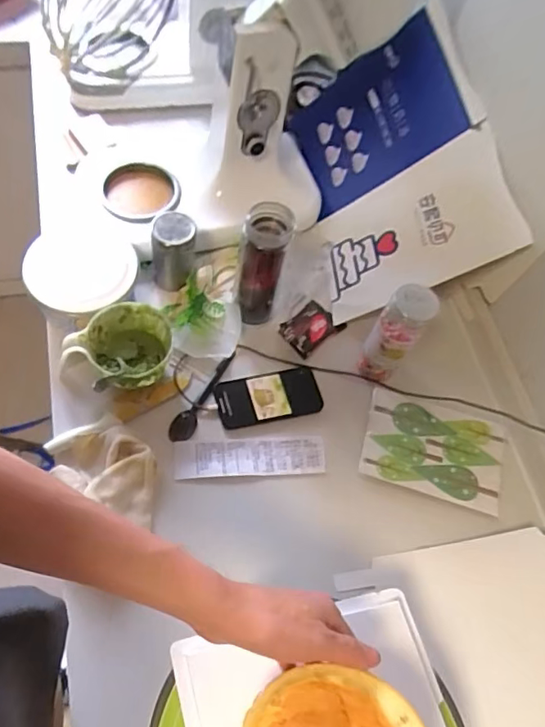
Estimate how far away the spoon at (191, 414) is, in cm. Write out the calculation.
Opposite edges: (224, 358), (179, 442)
True size across the line of sight ≈ 13.7 cm
Apparent size = √((224 - 179)² + (442 - 358)²) = 95 px
Focal length ≈ 540 px
Distance = focal length · true size / apparent size = 540 · 13.7 / 95 = 77.9 cm
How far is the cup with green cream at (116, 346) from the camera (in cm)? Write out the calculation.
Opposite edges: (61, 345), (172, 345)
True size across the line of sight ≈ 15.5 cm
Apparent size = 172 - 61 = 111 px
Distance = focal length · true size / apparent size = 540 · 15.5 / 111 = 75.4 cm
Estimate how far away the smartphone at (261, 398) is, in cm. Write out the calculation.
Opposite edges: (216, 409), (319, 387)
True size across the line of sight ≈ 15.0 cm
Apparent size = √((319 - 216)² + (409 - 387)²) = 105 px
Distance = focal length · true size / apparent size = 540 · 15.0 / 105 = 77.1 cm
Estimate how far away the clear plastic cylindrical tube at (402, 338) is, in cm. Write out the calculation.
Opposite edges: (428, 287), (361, 375)
True size across the line of sight ≈ 15.0 cm
Apparent size = √((428 - 361)² + (375 - 287)²) = 111 px
Distance = focal length · true size / apparent size = 540 · 15.0 / 111 = 73.0 cm
